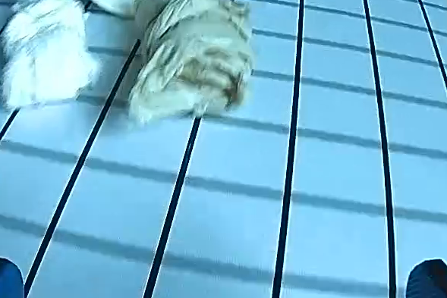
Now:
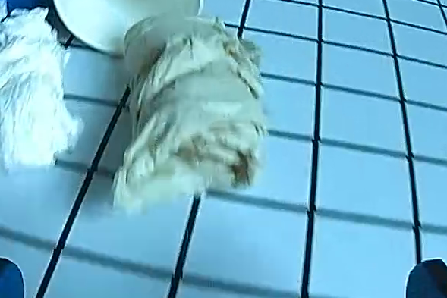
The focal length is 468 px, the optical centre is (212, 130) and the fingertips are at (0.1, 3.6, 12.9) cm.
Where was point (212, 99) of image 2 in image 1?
[208, 35]
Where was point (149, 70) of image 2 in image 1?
[156, 19]
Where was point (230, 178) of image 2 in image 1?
[224, 102]
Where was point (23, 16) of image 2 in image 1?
out of view
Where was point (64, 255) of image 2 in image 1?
[85, 167]
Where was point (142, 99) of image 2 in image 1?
[150, 40]
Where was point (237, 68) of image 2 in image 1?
[230, 17]
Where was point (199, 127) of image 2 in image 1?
[198, 53]
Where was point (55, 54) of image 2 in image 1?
[78, 8]
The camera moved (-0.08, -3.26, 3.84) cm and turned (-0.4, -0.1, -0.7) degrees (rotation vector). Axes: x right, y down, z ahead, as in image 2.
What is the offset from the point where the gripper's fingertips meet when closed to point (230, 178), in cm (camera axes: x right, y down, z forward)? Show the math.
In image 1: (224, 102)
Lens distortion: small
Corrected for the turn = (224, 102) rotated by (0.4, 0.1, 0.7) degrees = (225, 99)
Shift in y = 99 − 178 = -79 px
Pixels from centre = 99 − 130 = -31 px
Depth = (focal length × move down − pixels from centre × move ahead) ÷ shift = (468 × (-3.26) − (-31) × 3.84) ÷ (-79) = (-1525.68 − (-119.04)) ÷ (-79) = -1406.64 ÷ (-79) = 17.8 cm
Right of the camera = (x − centre x) × depth ÷ focal length = (230 − 212) × 17.8 ÷ 468 = 0.7 cm
Down from the camera = (y − centre y) × depth ÷ focal length = (178 − 130) × 17.8 ÷ 468 = 1.8 cm
From the fingertips = (right, down, depth) − fingertips = (0.7, 1.8, 17.8) − (0.1, 3.6, 12.9) = (0.6, -1.8, 4.9) cm
If I closed now, would that point be between the fingertips? no
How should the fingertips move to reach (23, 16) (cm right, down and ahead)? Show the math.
In image 1: out of view, so can't triangulate
Depth ≈ 19.5 cm
Right of the camera ≈ -8.6 cm
Down from the camera ≈ -5.2 cm
From the fingertips = (right, down, depth) − fingertips = (-8.6, -5.2, 19.5) − (0.1, 3.6, 12.9) = (-8.7, -8.8, 6.6) cm
If I closed now, would that point be between the fingertips? no
